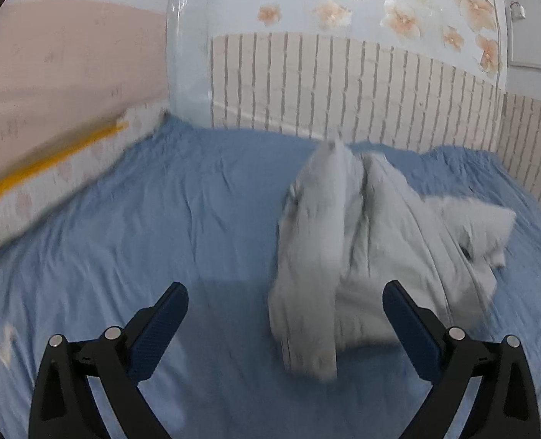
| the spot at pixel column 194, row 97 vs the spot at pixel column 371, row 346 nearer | the spot at pixel column 371, row 346 |
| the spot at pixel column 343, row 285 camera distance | 33.9 cm |
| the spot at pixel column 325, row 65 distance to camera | 101.9 cm |
